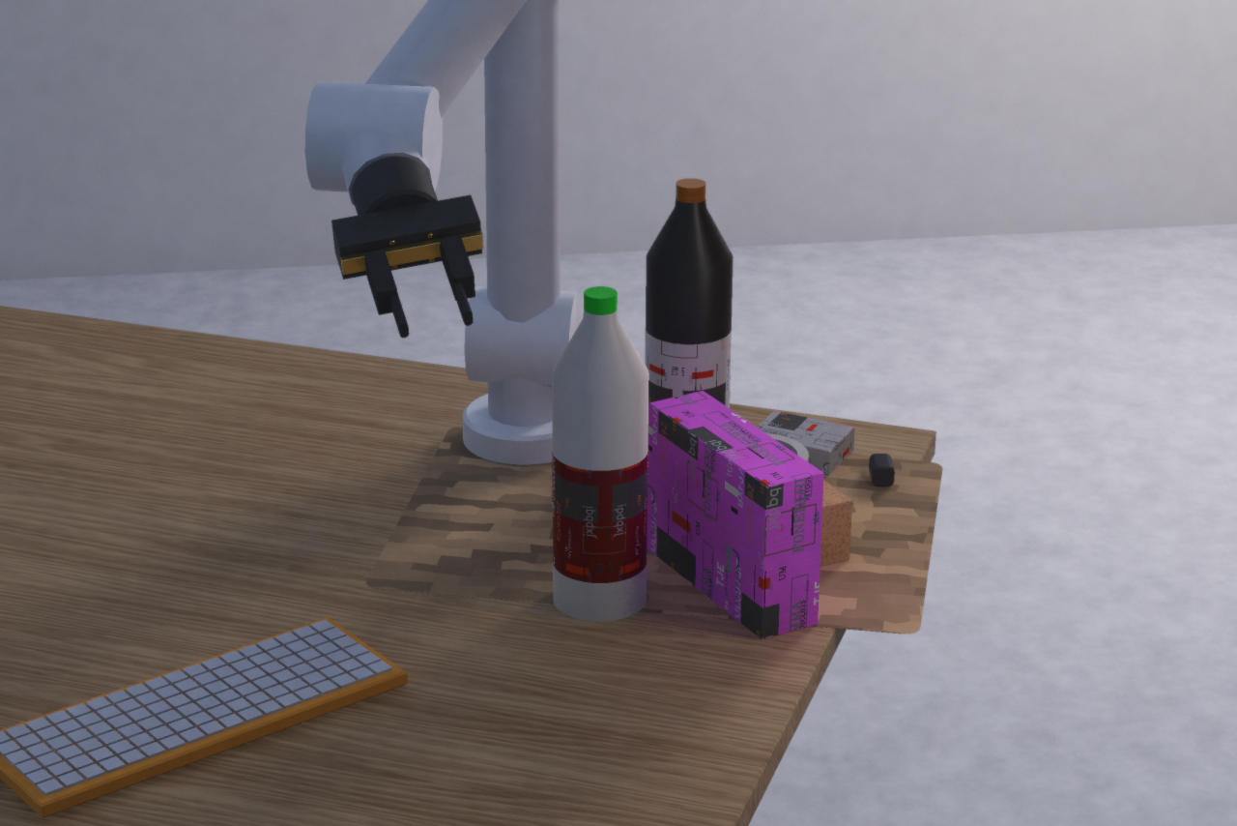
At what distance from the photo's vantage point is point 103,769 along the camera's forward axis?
223.1cm

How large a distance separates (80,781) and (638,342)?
2.740m

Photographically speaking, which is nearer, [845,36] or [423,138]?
[423,138]

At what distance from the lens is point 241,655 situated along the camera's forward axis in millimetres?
2402

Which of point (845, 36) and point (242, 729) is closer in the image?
point (242, 729)

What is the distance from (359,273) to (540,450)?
0.474 meters

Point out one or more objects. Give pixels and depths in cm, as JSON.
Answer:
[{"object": "bottle", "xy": [689, 302], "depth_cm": 268.4}, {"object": "box", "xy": [734, 514], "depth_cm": 246.3}]

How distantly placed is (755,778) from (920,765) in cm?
135.1

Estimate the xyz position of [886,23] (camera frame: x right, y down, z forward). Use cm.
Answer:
(51.7, -75.0, 517.9)

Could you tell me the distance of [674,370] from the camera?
2.718 m

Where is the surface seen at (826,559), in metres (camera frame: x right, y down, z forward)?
(0.201, 0.142, 2.599)

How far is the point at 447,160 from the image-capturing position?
5167 millimetres

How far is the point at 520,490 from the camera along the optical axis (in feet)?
9.020

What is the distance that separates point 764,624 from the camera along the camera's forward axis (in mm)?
2461

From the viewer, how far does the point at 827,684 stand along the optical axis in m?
3.755

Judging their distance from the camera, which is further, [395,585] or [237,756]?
[395,585]

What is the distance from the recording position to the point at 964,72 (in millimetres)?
5242

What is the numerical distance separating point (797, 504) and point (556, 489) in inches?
8.81
